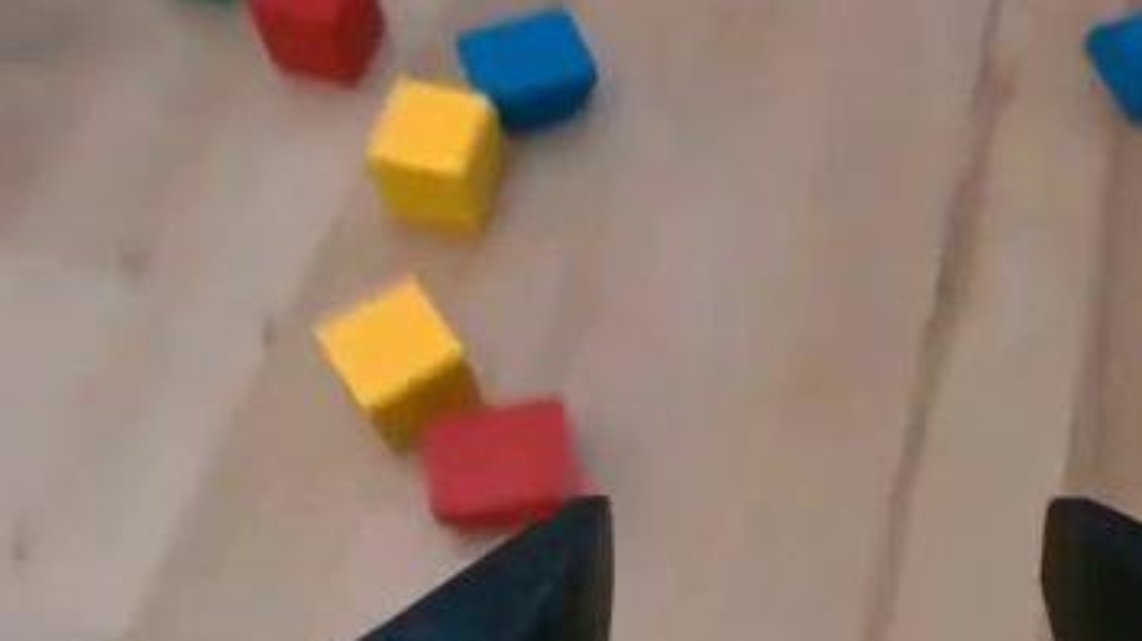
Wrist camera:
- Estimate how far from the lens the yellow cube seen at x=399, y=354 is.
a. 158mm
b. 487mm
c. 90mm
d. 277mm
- d.
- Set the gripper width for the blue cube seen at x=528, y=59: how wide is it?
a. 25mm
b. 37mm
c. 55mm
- b.
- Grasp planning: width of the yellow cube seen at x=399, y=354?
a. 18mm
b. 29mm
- b.
